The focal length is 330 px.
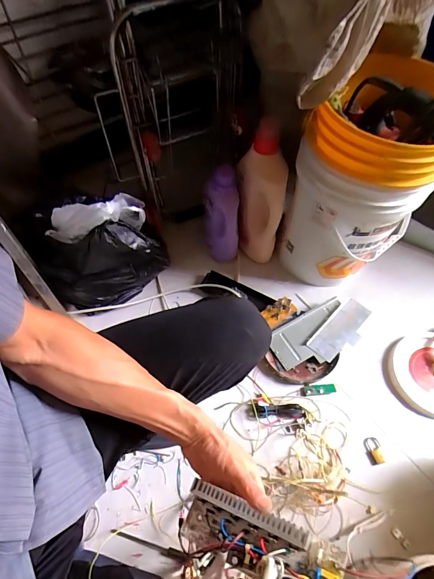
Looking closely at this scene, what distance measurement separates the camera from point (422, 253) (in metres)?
1.06

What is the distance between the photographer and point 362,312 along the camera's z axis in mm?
925

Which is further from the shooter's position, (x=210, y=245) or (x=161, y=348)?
(x=210, y=245)

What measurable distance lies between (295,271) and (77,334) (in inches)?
29.51

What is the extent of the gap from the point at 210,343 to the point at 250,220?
57.1cm

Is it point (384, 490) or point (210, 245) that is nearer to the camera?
point (384, 490)

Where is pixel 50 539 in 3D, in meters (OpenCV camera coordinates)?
(-0.175, 0.264, 0.315)

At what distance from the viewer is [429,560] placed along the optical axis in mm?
538

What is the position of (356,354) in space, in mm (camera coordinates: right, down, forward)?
(361, 177, 878)

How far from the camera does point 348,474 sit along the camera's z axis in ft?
2.40

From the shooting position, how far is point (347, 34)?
602 mm

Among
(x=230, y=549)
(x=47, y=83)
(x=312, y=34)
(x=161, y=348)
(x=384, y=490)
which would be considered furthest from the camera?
(x=47, y=83)

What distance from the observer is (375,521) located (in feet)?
2.19

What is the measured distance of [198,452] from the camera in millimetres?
411

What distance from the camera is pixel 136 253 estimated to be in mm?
830

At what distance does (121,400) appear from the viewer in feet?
1.29

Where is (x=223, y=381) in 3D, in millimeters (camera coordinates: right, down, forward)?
(8, 135, 467)

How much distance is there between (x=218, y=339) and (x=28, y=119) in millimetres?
733

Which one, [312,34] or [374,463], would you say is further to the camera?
[374,463]

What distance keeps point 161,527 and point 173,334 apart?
1.546 ft

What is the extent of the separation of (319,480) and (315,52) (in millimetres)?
818

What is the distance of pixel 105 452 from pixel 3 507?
0.573 feet

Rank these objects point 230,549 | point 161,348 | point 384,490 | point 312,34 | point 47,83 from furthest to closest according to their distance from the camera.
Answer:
point 47,83
point 384,490
point 312,34
point 161,348
point 230,549
